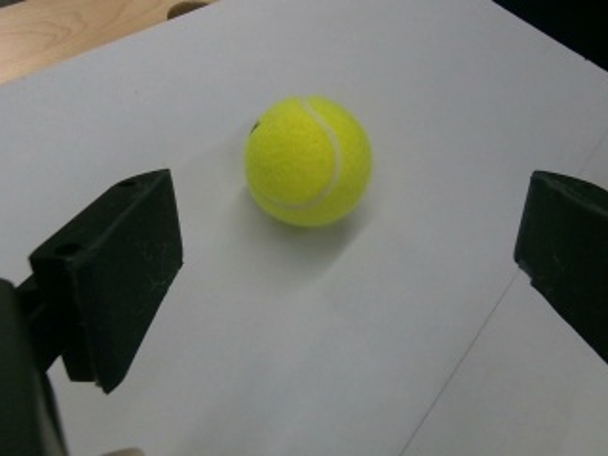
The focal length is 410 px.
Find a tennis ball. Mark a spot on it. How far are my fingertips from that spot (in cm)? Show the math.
Where the fingertips would meet: at (341, 210), depth: about 10.8 cm
Tennis ball: at (306, 147), depth: about 18.6 cm
Forward = object depth - fingertip depth = 18.6 - 10.8 = 7.8 cm
Right of the fingertips: about -1.2 cm
Down from the fingertips: about -3.2 cm
Distance = sqrt(forward^2 + right^2 + down^2) = sqrt(7.8^2 + (-1.2)^2 + (-3.2)^2) = 8.5 cm
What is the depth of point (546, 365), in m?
0.220
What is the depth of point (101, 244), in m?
0.069
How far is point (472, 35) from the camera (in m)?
0.379
